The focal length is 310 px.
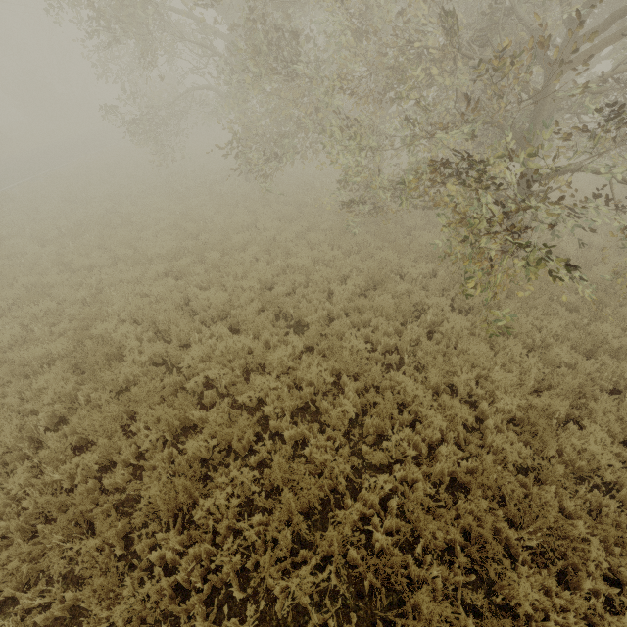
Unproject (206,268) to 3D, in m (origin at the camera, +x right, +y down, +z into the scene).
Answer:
(-3.43, -1.43, 10.03)

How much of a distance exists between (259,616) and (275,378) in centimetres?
371

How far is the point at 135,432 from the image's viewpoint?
5.93 m

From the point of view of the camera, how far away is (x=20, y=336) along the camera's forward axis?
7.98m

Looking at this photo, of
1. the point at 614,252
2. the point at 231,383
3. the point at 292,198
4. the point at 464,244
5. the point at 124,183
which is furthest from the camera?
the point at 124,183

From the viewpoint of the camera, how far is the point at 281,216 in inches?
516

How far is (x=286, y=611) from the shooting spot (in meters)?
3.90

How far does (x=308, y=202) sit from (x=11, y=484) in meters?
12.4

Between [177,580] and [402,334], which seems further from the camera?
[402,334]

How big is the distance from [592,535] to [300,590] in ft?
12.9

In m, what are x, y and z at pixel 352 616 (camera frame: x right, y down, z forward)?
(0.47, 3.65, 3.77)

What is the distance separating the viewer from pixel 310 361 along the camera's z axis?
665 cm

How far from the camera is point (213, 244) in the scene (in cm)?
1112

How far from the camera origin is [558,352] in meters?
6.35

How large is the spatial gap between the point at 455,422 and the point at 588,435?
2.04 meters

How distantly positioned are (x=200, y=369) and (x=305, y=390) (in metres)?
2.41

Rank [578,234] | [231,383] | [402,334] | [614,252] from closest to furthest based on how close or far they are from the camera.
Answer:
[231,383], [402,334], [614,252], [578,234]

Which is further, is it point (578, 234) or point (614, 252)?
point (578, 234)

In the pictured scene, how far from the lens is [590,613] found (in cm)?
375

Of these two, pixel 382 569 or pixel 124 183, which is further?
pixel 124 183

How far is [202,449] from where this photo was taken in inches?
197

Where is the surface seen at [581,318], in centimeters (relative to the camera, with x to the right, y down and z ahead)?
(611, 12, 715)
